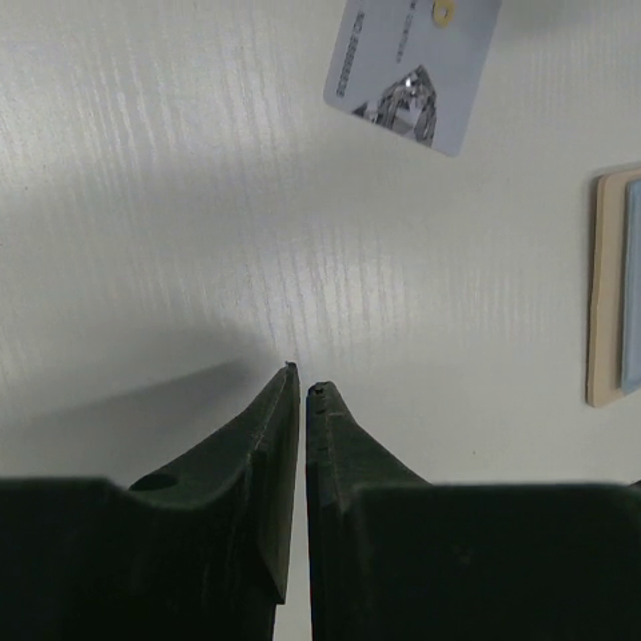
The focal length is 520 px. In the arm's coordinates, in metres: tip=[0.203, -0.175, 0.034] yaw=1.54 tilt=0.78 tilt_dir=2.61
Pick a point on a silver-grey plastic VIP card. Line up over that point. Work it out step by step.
Silver-grey plastic VIP card: at (410, 56)
Spot straight below the gripper: (290, 384)
Offset right in the image ≈ 0.047 m
Offset up in the image ≈ 0.098 m
Image right, in the arm's axes = (cos(yaw), sin(yaw)) = (cos(1.54), sin(1.54)) = (0.031, 1.000)
Image up, in the arm's axes = (-sin(yaw), cos(yaw)) = (-1.000, 0.031)
Move = offset right * image right + offset up * image up = 0.047 * (0.031, 1.000) + 0.098 * (-1.000, 0.031) = (-0.097, 0.050) m
New position = tip + move = (0.203, -0.175) + (-0.097, 0.050) = (0.106, -0.125) m
Length of the move = sqrt((-0.097)^2 + 0.050^2) = 0.109 m
Lined up before the move (within 0.02 m)? 0.109 >= 0.02, so no
